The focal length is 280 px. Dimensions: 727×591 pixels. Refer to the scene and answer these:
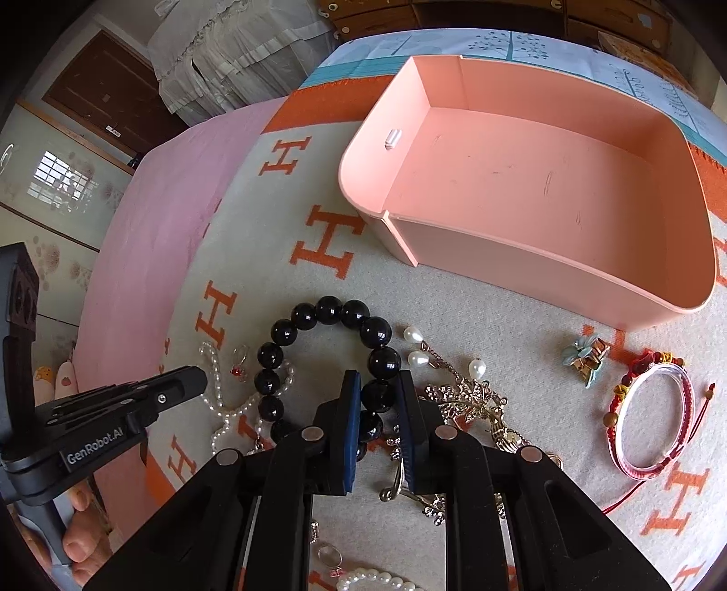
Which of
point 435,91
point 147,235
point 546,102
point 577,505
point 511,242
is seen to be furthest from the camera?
point 147,235

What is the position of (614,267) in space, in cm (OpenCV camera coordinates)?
(12.1, -2.3, 10.2)

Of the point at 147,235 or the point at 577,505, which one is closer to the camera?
the point at 577,505

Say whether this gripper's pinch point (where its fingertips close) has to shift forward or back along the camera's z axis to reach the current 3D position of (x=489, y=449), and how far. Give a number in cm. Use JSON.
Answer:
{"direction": "back", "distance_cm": 5.8}

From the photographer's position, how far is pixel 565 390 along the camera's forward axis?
102 mm

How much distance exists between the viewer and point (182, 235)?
1.661 feet

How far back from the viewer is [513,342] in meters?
0.117

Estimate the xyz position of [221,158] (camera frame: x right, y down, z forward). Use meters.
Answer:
(-0.375, -0.375, 0.526)

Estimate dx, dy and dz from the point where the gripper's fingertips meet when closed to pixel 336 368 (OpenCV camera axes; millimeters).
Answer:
(-22, -6, 18)

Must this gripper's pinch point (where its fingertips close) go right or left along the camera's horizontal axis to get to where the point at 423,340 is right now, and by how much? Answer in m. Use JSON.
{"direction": "right", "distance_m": 0.022}

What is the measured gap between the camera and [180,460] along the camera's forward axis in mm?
186

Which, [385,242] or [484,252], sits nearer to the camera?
[484,252]

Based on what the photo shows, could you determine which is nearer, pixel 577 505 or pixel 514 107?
pixel 577 505

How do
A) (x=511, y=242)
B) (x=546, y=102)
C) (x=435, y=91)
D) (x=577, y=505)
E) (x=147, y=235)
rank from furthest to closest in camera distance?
1. (x=147, y=235)
2. (x=435, y=91)
3. (x=546, y=102)
4. (x=511, y=242)
5. (x=577, y=505)

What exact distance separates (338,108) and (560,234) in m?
0.216

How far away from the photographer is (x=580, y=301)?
93 mm

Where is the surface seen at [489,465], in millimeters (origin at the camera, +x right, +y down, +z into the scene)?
(32, 43, 65)

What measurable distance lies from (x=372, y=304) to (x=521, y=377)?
3.31 inches

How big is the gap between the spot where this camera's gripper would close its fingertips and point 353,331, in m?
0.035

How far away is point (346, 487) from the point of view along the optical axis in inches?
2.55

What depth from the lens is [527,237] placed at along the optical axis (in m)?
0.123

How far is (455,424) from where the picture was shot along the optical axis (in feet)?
0.384

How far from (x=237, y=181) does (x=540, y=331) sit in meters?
0.286

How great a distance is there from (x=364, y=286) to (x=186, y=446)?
0.699ft

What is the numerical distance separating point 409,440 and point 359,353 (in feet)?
0.235

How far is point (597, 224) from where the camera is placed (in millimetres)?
108

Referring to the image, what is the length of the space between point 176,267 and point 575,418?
2.177ft
